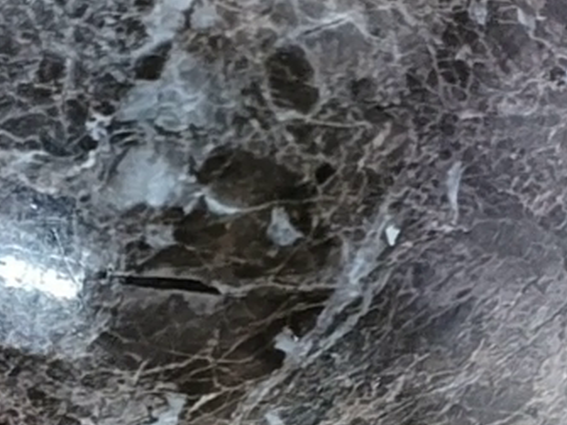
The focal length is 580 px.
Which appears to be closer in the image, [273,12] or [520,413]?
[273,12]

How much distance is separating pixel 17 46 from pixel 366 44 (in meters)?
0.055

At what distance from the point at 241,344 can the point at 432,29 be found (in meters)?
0.064

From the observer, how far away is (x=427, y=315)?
107mm

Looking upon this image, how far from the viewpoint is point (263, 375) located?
107 mm

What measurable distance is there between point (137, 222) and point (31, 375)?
1.54 inches

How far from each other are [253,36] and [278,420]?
0.073 metres

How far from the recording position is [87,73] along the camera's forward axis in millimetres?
84

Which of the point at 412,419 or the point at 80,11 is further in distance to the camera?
the point at 412,419

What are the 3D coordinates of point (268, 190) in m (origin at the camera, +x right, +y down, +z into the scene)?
(-0.002, -0.004, 0.095)

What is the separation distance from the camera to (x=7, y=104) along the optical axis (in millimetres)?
84

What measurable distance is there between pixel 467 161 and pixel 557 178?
0.066 ft

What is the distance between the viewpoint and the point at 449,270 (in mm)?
104

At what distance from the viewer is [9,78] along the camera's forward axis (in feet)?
0.272

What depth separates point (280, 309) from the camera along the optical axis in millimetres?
102

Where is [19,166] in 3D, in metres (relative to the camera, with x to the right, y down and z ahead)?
(-0.043, -0.007, 0.088)

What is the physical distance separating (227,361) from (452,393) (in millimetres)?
48

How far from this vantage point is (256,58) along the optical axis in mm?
87

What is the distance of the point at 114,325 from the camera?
0.100 m

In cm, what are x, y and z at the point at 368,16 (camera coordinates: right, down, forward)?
(1.3, -3.1, 8.7)
